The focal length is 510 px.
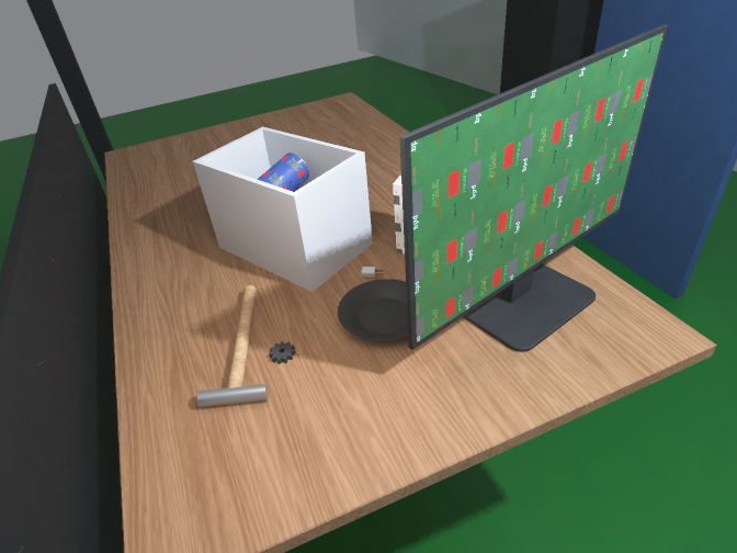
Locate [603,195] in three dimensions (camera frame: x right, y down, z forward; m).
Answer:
(0.429, -0.147, 0.955)

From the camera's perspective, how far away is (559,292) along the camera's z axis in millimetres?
955

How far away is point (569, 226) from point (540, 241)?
3.33 inches

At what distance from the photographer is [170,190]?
4.724ft

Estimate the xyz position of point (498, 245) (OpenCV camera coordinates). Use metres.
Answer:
(0.201, -0.048, 0.802)

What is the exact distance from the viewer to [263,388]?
80.4 centimetres

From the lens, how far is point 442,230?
69.5cm

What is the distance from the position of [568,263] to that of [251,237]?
2.120 feet

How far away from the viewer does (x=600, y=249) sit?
2.498 m

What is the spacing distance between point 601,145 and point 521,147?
226 mm

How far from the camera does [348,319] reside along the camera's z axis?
934 mm

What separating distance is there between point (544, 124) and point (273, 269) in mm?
600

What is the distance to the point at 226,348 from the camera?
919mm

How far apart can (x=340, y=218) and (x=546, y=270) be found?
415 millimetres

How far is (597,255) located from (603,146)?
174.1cm

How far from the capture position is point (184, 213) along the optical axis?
4.352 feet

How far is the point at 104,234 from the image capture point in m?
1.534

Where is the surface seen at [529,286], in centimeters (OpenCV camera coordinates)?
(29.5, 1.9, 95.6)
